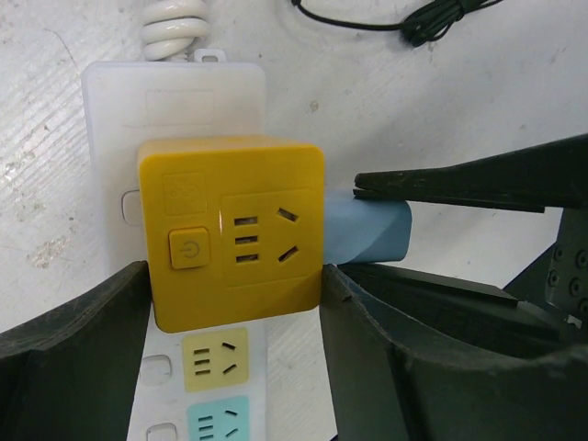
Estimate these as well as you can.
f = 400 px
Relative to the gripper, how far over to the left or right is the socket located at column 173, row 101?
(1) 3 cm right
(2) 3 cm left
(2) 3 cm left
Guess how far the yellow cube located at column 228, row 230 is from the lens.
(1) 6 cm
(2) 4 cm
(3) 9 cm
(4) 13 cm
(4) 13 cm
